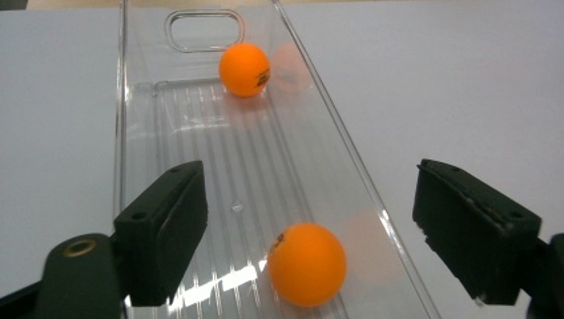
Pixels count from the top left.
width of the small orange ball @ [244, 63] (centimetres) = 3.7
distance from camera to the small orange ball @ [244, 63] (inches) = 8.3
